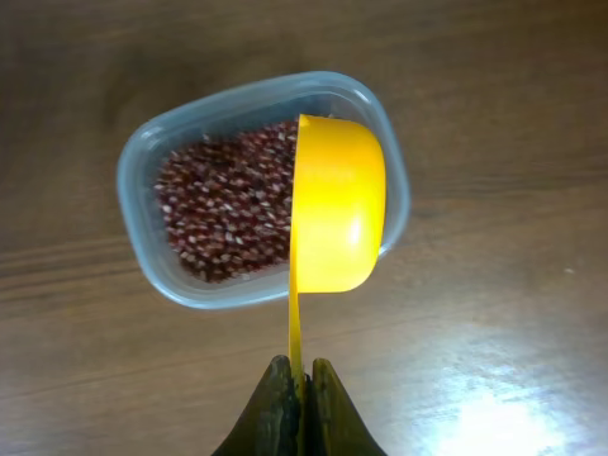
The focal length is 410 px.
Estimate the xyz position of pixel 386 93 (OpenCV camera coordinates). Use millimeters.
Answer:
(64, -104, 315)

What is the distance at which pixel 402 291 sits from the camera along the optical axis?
1.024 feet

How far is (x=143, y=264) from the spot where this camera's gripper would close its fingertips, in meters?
0.166

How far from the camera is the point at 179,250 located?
262 millimetres

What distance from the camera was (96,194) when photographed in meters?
0.305

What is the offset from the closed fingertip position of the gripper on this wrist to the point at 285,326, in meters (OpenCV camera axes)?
(-0.014, 0.039, 0.214)

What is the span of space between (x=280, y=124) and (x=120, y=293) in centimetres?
17.0

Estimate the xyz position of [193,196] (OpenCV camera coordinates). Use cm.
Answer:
(-7.0, -2.0, 26.1)

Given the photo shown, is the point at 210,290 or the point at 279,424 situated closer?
the point at 279,424

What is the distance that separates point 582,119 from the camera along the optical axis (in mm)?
320

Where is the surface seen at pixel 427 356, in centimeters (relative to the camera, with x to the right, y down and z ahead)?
(9.4, 9.8, 31.2)

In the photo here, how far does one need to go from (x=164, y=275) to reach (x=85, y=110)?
0.157 meters

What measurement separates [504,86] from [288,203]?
199mm

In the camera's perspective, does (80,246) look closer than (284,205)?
No

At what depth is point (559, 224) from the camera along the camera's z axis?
31.8 cm

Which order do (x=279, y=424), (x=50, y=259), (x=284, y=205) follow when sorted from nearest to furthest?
1. (x=279, y=424)
2. (x=284, y=205)
3. (x=50, y=259)

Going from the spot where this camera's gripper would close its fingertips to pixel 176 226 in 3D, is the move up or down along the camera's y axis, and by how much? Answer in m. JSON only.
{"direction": "up", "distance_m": 0.036}

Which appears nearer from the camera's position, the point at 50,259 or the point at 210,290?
the point at 210,290

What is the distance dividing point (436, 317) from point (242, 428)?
0.276m

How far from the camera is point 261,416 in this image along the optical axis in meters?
0.066

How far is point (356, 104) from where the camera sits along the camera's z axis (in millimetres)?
246

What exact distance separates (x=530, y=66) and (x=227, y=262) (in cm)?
27.7

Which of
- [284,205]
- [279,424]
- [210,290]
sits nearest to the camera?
[279,424]

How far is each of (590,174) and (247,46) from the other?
28.5 centimetres

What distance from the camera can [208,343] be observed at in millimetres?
306

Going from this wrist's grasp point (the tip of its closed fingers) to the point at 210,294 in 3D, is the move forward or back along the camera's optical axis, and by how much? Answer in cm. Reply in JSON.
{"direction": "forward", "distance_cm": 14.4}

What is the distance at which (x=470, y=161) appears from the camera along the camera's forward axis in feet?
1.036
